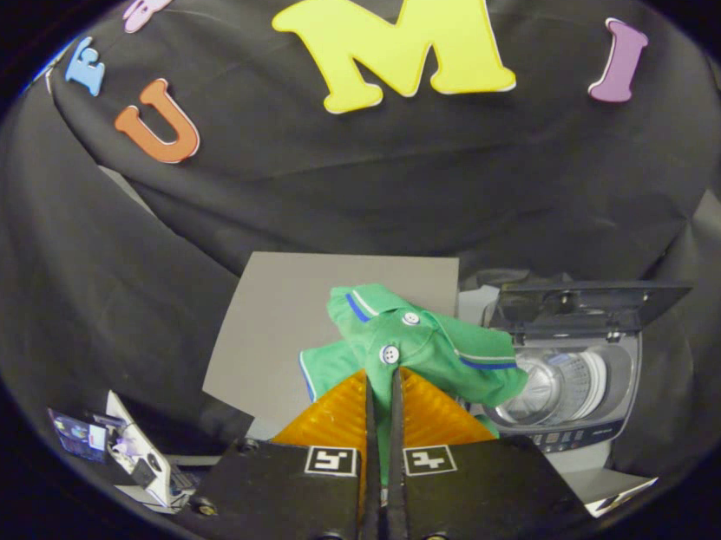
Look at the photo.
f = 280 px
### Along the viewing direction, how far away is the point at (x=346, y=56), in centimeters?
32.9cm

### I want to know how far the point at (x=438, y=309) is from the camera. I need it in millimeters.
339mm

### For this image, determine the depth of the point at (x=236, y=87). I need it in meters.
0.406m

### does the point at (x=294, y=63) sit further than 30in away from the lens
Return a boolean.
False

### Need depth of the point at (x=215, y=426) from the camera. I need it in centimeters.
94.8cm

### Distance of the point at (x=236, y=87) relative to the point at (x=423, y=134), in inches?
16.6in

